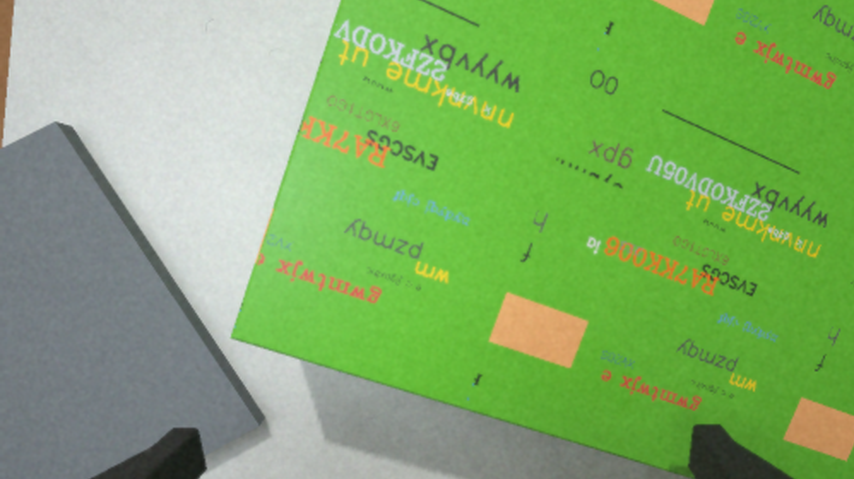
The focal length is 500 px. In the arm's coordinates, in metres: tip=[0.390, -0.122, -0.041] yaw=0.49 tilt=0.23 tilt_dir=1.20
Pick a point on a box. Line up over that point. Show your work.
Box: pixel (647, 146)
Spot straight below the gripper: (430, 373)
Error right in the image ≈ 0.050 m
Error up in the image ≈ 0.066 m
Image right, in the arm's axes = (cos(yaw), sin(yaw)) = (cos(0.49), sin(0.49)) = (0.882, 0.471)
Image up, in the arm's axes = (-sin(yaw), cos(yaw)) = (-0.471, 0.882)
Move = error right × image right + error up × image up = 0.050 × (0.882, 0.471) + 0.066 × (-0.471, 0.882) = (0.013, 0.082) m
New position = tip + move = (0.390, -0.122) + (0.013, 0.082) = (0.403, -0.040) m
Distance to move = √(0.013² + 0.082²) = 0.083 m
Lined up before moving (within 0.02 m)? 0.083 ≥ 0.02, so no
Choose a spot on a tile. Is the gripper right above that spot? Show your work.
Tile: pixel (93, 331)
Spot straight below the gripper: (430, 373)
Error right in the image ≈ -0.097 m
Error up in the image ≈ 0.020 m
Image right, in the arm's axes = (cos(yaw), sin(yaw)) = (cos(0.49), sin(0.49)) = (0.882, 0.471)
Image up, in the arm's axes = (-sin(yaw), cos(yaw)) = (-0.471, 0.882)
Move = error right × image right + error up × image up = -0.097 × (0.882, 0.471) + 0.020 × (-0.471, 0.882) = (-0.095, -0.028) m
New position = tip + move = (0.390, -0.122) + (-0.095, -0.028) = (0.295, -0.150) m
Distance to move = √((-0.095)² + (-0.028)²) = 0.099 m
Lined up (within 0.02 m)? 0.099 ≥ 0.02, so no
